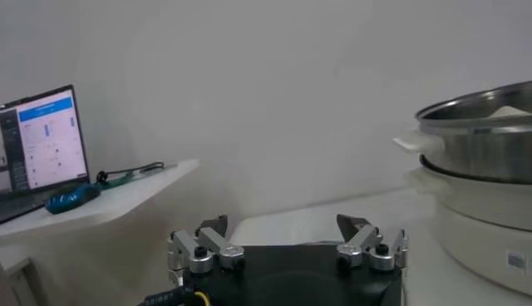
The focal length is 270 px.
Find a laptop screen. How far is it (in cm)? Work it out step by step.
Pixel: (45, 141)
Endpoints: (34, 96), (51, 185)
Size in the image = √((51 − 34)² + (185 − 96)²) = 91 px
Actual size ≈ 23.5 cm
Depth = focal length × actual size / size in the image = 270 × 23.5 / 91 = 69.7 cm
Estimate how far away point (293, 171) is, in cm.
75.8
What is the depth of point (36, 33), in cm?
80.1
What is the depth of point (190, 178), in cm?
81.6
